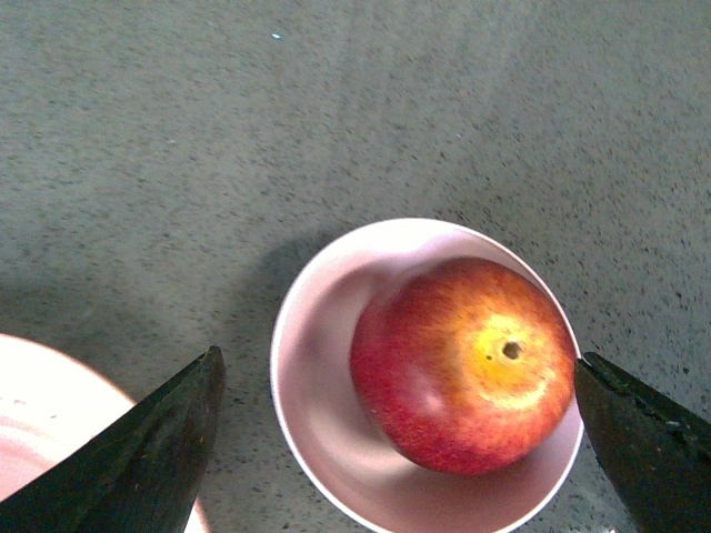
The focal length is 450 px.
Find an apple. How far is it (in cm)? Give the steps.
Location: (462, 350)
Edges: (401, 277), (531, 450)
Size in the image = √((531 − 401)² + (450 − 277)²) = 216 px
Actual size ≈ 7.0 cm
Distance = focal length × actual size / size in the image = 450 × 7.0 / 216 = 14.6 cm
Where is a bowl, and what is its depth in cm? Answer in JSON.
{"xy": [58, 404], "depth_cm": 16.0}
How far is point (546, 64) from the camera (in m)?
0.304
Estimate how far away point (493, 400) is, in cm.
13.2
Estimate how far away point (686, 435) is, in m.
0.072
